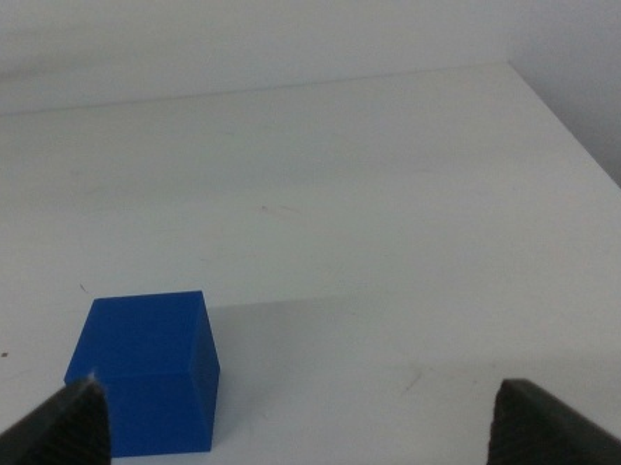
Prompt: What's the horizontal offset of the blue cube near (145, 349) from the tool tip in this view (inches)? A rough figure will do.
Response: left by 2 inches

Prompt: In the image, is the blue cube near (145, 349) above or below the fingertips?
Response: above

